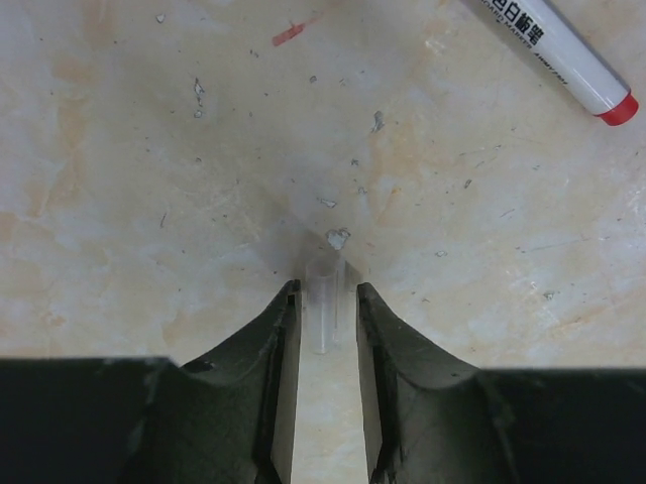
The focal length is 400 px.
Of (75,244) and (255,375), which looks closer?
(255,375)

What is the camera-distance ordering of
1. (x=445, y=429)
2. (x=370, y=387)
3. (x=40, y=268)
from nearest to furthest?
(x=445, y=429)
(x=370, y=387)
(x=40, y=268)

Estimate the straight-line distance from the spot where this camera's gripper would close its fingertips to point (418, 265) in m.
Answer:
0.035

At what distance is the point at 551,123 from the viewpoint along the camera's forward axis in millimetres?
121

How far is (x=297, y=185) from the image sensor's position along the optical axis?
0.430 ft

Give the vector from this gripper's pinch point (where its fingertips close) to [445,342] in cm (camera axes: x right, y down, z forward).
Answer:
(5.0, 2.4, 2.2)

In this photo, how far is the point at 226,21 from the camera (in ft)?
0.345

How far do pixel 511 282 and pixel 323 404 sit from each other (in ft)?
0.347

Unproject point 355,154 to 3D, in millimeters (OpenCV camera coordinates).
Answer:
(9, -28, 126)

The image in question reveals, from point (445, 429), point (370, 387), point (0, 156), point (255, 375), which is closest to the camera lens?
point (445, 429)

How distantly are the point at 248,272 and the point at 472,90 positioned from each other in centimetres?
9.8

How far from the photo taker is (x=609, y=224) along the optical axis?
141 mm

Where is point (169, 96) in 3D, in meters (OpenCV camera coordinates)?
(-0.047, -0.043, 0.115)

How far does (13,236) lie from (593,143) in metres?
0.200

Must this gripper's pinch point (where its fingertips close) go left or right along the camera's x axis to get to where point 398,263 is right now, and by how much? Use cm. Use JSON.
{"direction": "right", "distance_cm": 2.5}

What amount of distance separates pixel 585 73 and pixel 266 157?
0.304 feet

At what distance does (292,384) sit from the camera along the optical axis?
0.373 feet

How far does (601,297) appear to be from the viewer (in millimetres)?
159

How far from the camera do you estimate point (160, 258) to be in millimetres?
146

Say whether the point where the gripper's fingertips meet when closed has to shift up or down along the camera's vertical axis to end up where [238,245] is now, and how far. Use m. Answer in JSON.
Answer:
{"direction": "up", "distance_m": 0.018}

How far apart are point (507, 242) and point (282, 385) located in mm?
100

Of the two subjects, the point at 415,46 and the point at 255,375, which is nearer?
the point at 255,375

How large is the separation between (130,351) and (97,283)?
0.123ft

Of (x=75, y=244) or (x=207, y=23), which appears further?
(x=75, y=244)

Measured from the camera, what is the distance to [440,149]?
125 millimetres

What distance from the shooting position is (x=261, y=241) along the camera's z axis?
143mm

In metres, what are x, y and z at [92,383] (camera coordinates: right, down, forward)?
(-0.020, 0.012, 0.033)
